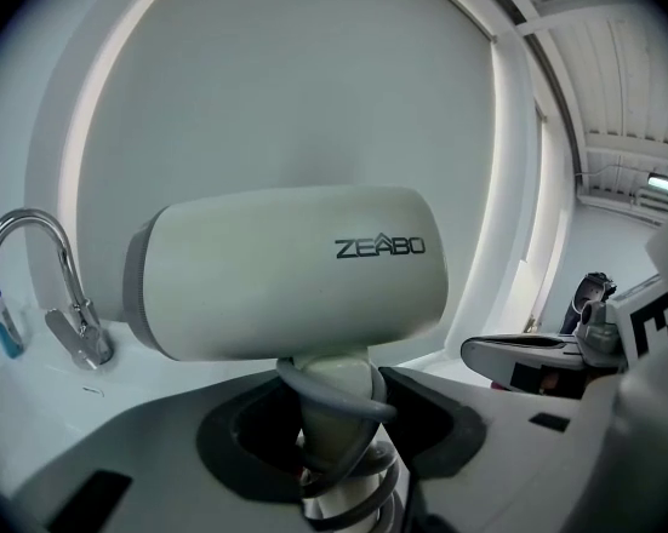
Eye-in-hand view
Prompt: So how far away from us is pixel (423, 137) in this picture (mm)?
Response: Approx. 494 mm.

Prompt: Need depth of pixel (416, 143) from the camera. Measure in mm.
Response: Approx. 491 mm.

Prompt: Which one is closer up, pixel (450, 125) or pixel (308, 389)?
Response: Pixel (308, 389).

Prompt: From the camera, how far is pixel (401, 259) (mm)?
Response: Approx. 75 mm.

